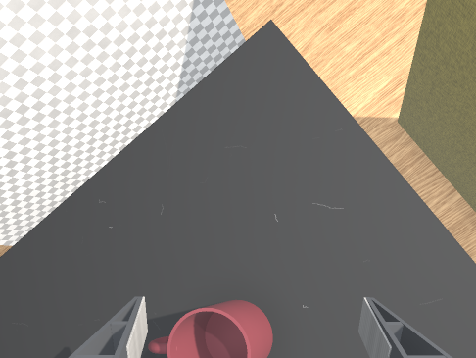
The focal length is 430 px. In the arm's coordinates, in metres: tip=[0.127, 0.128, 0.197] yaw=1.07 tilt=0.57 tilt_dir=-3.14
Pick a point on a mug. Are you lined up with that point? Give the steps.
Mug: at (216, 347)
Spot straight below the gripper: (321, 284)
Error right in the picture ≈ -0.113 m
Error up in the picture ≈ -0.071 m
Picture right, in the arm's axes = (cos(yaw), sin(yaw)) = (cos(1.07), sin(1.07)) = (0.480, 0.877)
Picture up, in the arm's axes = (-sin(yaw), cos(yaw)) = (-0.877, 0.480)
Move = error right × picture right + error up × picture up = -0.113 × (0.480, 0.877) + (-0.071) × (-0.877, 0.480) = (0.008, -0.133) m
Goal = tip + move = (0.127, 0.128) + (0.008, -0.133) = (0.135, -0.005) m
Distance to move = √(0.008² + (-0.133)²) = 0.133 m
Lined up (within 0.02 m)? 0.133 ≥ 0.02, so no
